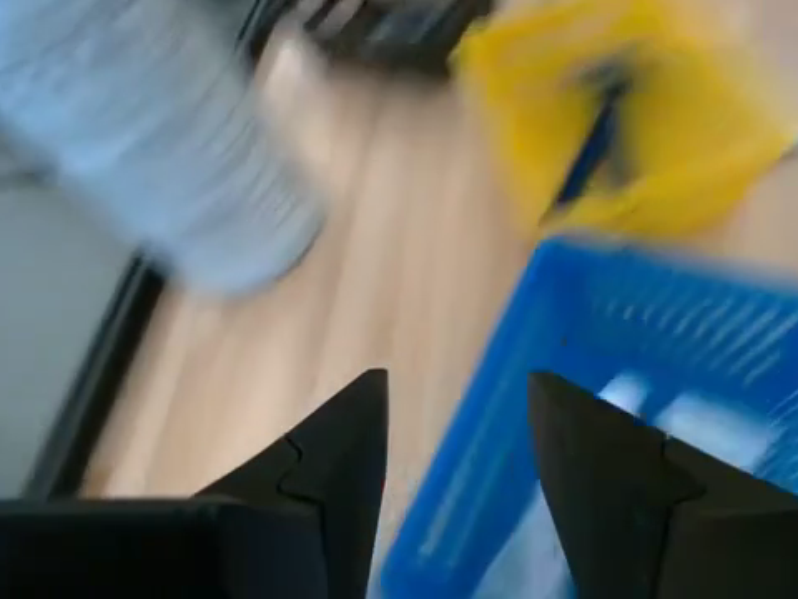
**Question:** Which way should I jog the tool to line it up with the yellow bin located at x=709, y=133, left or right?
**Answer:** right

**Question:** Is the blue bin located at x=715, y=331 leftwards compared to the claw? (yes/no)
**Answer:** no

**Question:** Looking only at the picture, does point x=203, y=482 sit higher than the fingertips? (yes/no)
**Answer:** no

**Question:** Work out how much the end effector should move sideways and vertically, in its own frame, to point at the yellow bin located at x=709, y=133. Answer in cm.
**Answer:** right 13.9 centimeters and up 4.4 centimeters

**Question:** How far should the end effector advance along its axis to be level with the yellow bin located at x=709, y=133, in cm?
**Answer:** 18.6 centimeters

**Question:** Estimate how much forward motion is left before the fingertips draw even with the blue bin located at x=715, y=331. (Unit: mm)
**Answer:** 97 millimeters

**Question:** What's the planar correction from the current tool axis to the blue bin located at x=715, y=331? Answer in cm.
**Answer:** right 10.9 centimeters and down 2.6 centimeters

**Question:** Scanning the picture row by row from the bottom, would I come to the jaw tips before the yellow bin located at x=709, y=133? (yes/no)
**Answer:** yes

